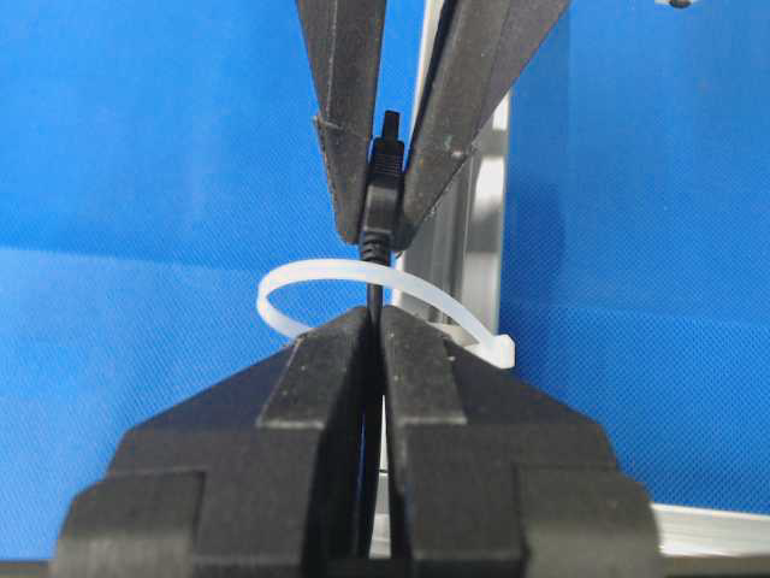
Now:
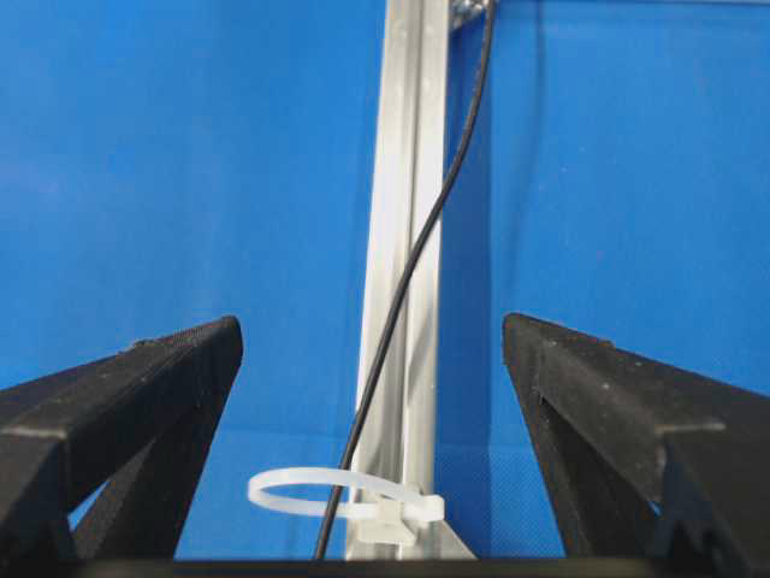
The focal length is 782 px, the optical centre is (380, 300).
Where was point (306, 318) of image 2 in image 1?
hidden
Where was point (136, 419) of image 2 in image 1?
on the gripper
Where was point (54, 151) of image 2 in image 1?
out of view
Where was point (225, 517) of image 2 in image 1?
[220, 367]
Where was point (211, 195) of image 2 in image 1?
[222, 0]
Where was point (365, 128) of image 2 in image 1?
out of view
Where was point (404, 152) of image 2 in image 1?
out of view
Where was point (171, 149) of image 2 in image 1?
out of view
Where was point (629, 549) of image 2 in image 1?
on the gripper
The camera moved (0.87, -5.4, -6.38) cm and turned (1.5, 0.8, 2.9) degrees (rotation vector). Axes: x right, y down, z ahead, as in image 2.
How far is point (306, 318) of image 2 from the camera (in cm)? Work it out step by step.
In image 1: hidden, so can't triangulate
Estimated depth ≈ 33.4 cm
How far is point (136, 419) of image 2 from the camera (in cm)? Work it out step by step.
In image 1: it moves with the camera, so can't triangulate
Estimated depth ≈ 10.2 cm
